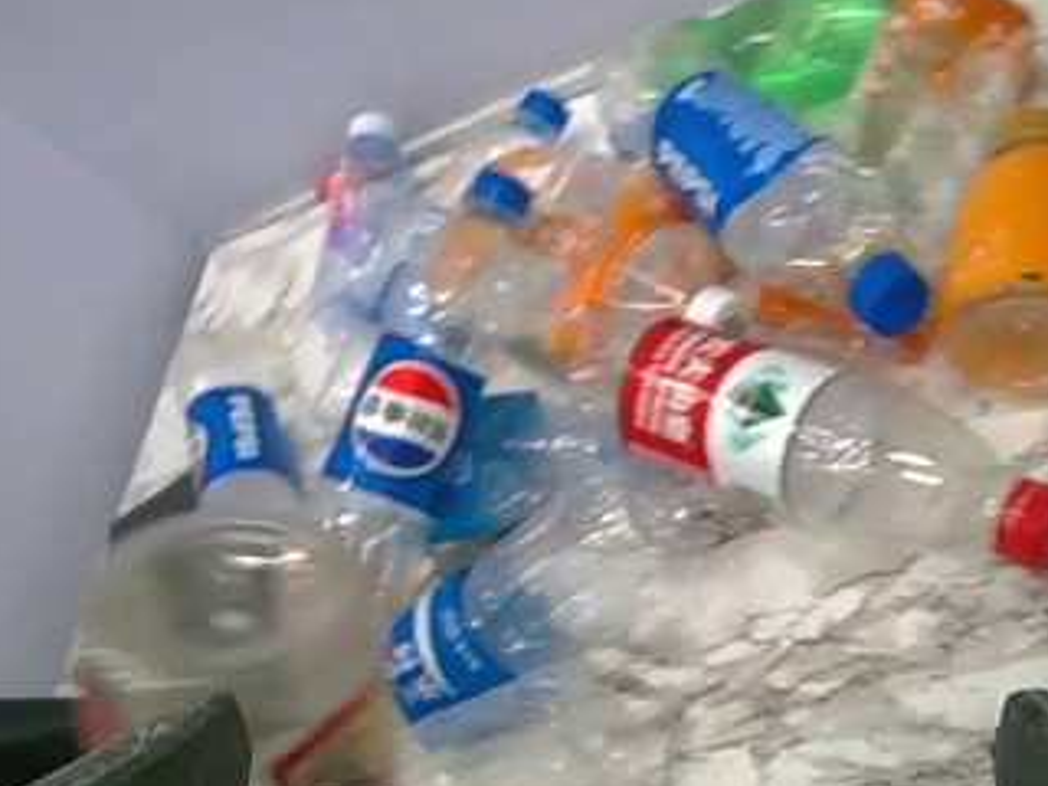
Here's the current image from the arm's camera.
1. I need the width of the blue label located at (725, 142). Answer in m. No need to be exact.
about 0.06 metres
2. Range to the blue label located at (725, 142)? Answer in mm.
about 560 millimetres
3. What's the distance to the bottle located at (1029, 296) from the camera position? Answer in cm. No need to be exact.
about 47 centimetres
